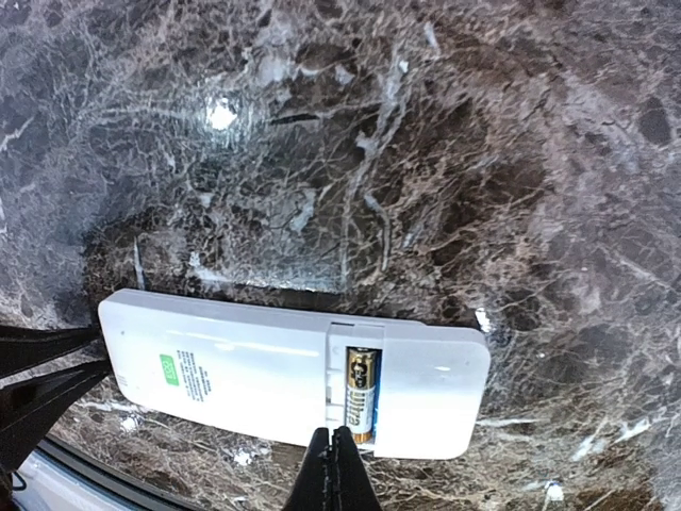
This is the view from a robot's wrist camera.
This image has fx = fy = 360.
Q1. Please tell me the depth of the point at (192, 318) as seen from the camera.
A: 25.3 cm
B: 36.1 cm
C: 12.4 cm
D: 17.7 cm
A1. C

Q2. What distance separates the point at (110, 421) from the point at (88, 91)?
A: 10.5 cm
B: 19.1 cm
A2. B

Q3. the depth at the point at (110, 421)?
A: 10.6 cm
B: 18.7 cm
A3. B

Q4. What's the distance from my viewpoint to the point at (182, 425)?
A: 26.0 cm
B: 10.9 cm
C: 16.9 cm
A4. C

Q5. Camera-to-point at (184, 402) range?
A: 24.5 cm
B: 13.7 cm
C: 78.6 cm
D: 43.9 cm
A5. B

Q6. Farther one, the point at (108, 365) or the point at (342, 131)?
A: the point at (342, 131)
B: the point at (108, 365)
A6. B

